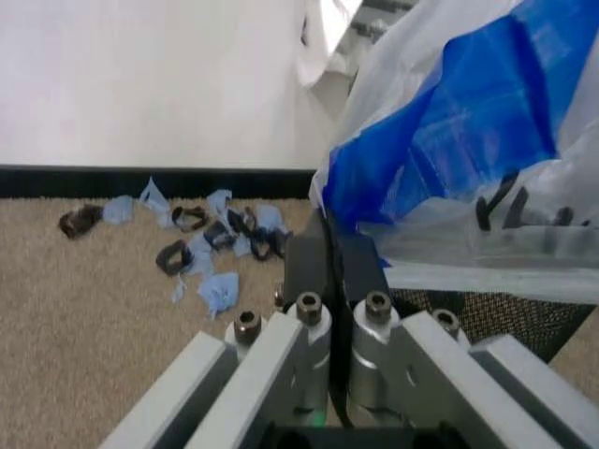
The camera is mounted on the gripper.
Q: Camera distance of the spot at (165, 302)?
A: The camera is 416 mm from the spot at (165, 302).
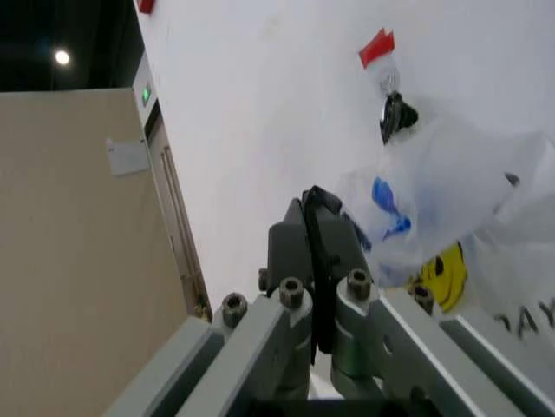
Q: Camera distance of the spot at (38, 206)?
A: The camera is 1726 mm from the spot at (38, 206).
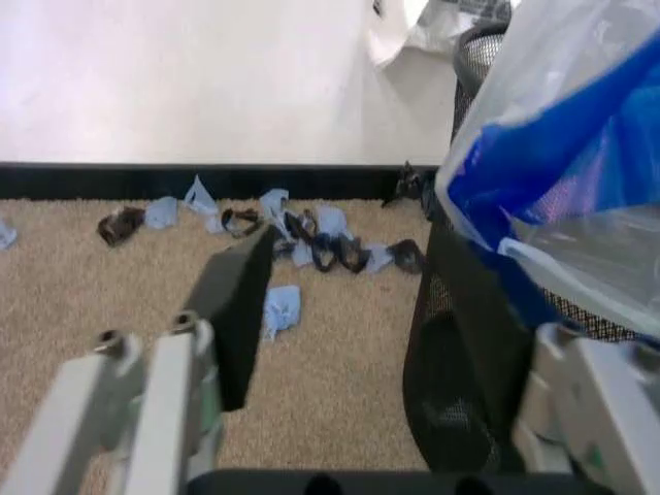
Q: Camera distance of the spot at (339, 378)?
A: The camera is 372 mm from the spot at (339, 378).
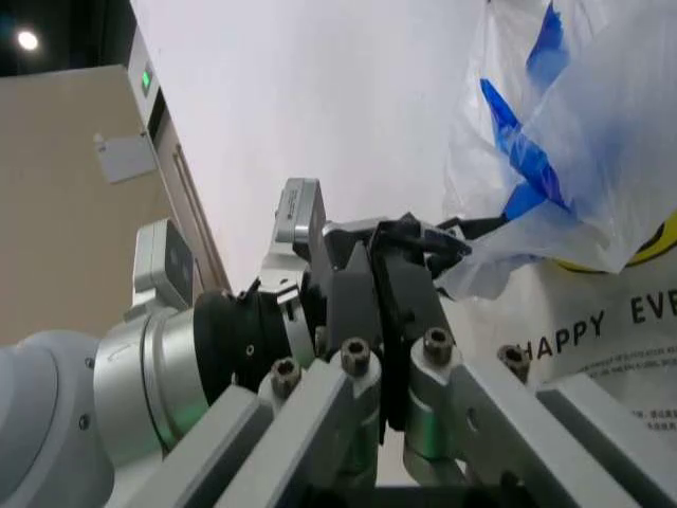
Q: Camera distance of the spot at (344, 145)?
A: The camera is 537 mm from the spot at (344, 145).
